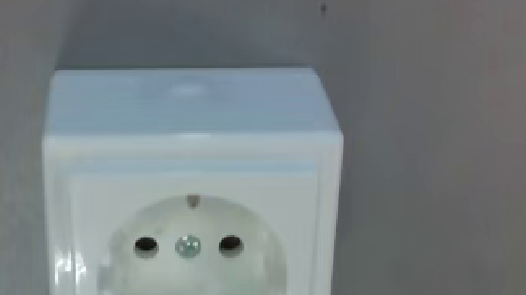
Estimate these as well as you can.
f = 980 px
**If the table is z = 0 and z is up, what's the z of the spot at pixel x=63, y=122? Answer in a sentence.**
Its height is 3.8cm.

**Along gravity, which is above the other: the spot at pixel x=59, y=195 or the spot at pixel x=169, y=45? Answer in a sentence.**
It's the spot at pixel x=59, y=195.

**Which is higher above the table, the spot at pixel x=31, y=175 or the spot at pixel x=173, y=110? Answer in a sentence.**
It's the spot at pixel x=173, y=110.

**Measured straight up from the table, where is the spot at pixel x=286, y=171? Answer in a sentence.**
It's 4.9cm up.

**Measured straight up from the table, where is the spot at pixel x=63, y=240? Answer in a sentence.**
It's 5.0cm up.

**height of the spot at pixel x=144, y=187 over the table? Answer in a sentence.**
It's 5.0cm up.

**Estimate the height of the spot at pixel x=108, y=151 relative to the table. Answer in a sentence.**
Its height is 4.8cm.

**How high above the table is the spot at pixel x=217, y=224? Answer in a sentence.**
Its height is 3.5cm.

